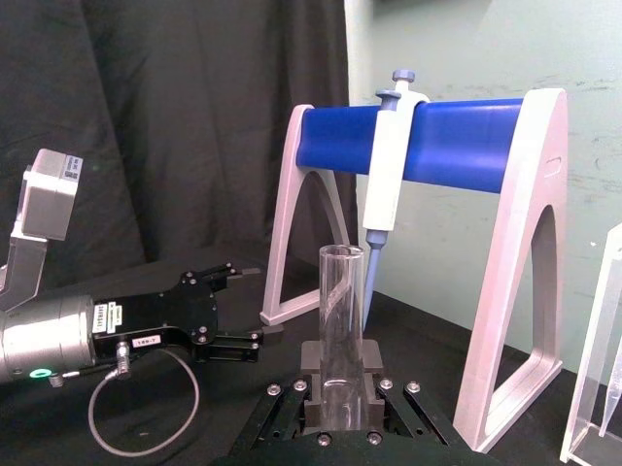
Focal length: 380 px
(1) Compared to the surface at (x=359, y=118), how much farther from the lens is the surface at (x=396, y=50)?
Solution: about 391 mm
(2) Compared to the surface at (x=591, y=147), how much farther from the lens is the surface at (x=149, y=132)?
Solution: about 127 mm
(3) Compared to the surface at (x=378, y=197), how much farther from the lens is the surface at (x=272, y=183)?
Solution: about 521 mm
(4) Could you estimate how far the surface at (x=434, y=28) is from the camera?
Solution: about 704 mm
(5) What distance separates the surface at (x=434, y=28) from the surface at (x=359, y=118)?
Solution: about 453 mm
